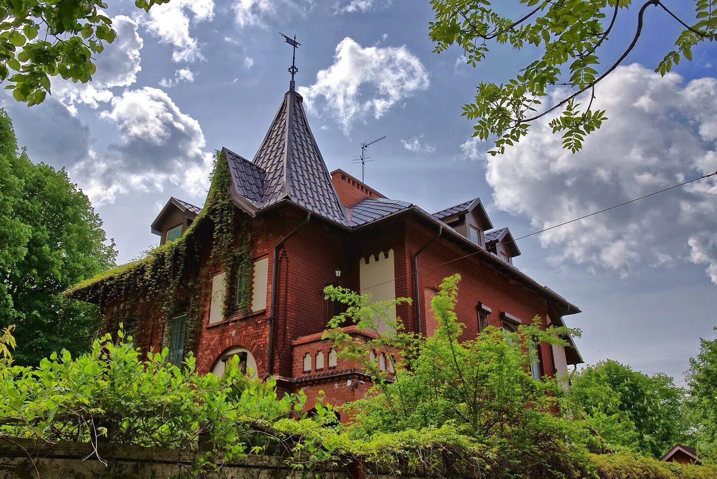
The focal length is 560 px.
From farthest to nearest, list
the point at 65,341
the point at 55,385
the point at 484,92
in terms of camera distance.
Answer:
the point at 65,341 → the point at 484,92 → the point at 55,385

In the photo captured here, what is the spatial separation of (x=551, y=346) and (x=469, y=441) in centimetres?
1591

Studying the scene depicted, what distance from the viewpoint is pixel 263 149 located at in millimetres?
15486

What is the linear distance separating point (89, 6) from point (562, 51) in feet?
9.55

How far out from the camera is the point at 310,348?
11.0 metres

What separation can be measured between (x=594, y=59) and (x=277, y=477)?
330cm

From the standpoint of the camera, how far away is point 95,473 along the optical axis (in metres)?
2.69

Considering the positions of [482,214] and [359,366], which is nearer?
[359,366]

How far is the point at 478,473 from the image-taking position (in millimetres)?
4982

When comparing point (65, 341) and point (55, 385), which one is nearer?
point (55, 385)

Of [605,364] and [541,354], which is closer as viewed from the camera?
[541,354]

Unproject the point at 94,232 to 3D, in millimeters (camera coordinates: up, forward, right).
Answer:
(291, 24074, -11519)

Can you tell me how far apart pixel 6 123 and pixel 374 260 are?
633 inches

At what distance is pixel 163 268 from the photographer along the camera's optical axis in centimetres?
1411

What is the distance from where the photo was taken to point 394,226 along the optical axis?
43.1 ft

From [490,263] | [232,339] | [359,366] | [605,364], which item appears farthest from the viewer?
[605,364]

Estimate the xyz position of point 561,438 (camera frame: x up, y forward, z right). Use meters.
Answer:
(-2.12, 5.94, 2.17)

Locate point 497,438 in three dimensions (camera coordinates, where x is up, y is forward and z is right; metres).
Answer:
(-2.02, 5.63, 1.41)

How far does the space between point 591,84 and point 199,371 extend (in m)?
11.7

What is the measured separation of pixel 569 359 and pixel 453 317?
18.9m

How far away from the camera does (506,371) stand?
19.1 feet

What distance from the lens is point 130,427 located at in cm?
292

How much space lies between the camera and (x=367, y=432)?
6248mm
